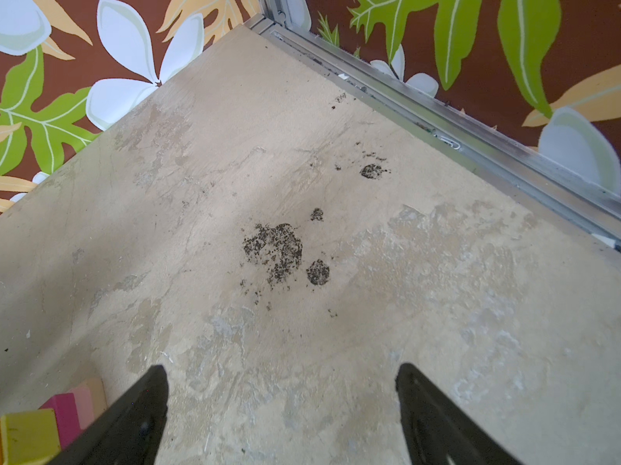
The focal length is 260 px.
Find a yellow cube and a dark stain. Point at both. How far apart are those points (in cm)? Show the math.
Yellow cube: at (30, 444), depth ≈ 15.4 cm
Dark stain: at (274, 246), depth ≈ 22.7 cm
Difference in the image plane ≈ 17.6 cm
Depth difference = 22.7 − 15.4 = 7.3 cm
Distance = √(difference in the image plane² + depth difference²) = √(17.6² + 7.3²) = 19.1 cm
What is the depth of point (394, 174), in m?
0.22
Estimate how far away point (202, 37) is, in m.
0.42
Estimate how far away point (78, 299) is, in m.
0.27
